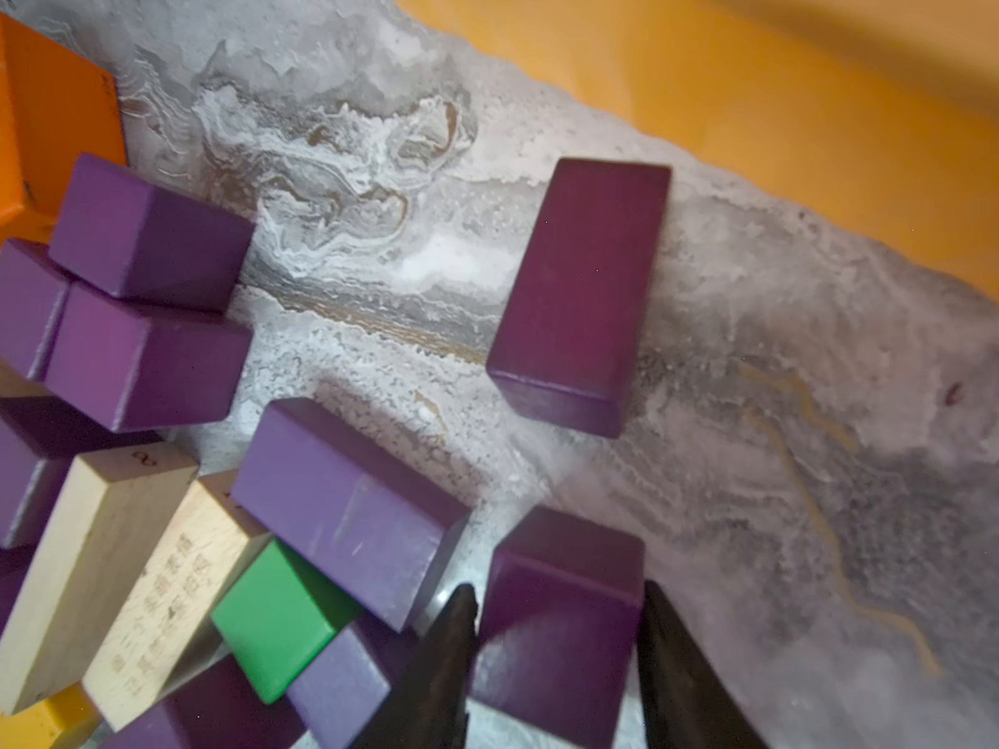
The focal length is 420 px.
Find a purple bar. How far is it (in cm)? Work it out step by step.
Location: (583, 291)
Edges: (548, 422), (602, 161)
Apparent size = √((602 - 548)² + (422 - 161)²) = 267 px
Physical size ≈ 6.2 cm
Depth = focal length · physical size / apparent size = 420 · 6.2 / 267 = 9.8 cm
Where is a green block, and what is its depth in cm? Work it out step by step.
Location: (280, 616)
Edges: (236, 660), (321, 573)
Apparent size = √((321 - 236)² + (660 - 573)²) = 122 px
Physical size ≈ 3.3 cm
Depth = focal length · physical size / apparent size = 420 · 3.3 / 122 = 11.4 cm
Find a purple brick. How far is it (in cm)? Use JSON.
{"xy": [559, 623], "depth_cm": 8.0}
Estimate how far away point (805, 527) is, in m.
0.095
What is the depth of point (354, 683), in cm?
10.6
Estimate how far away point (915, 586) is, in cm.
9.0
